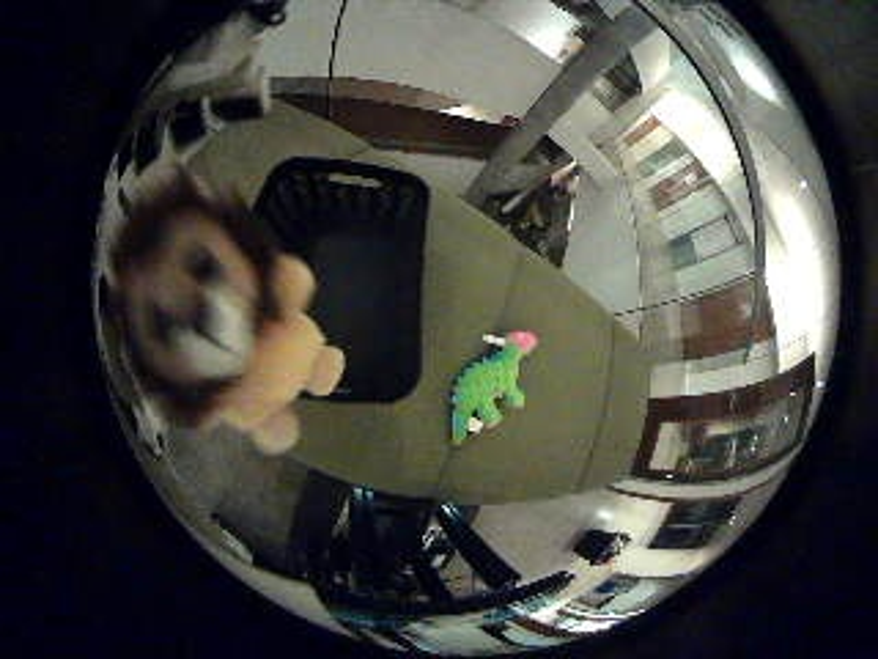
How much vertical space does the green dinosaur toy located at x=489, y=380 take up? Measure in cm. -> 6.5 cm.
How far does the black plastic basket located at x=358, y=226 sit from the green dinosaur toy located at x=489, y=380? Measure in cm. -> 44.2 cm.
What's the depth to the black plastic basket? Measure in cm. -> 42.8 cm.
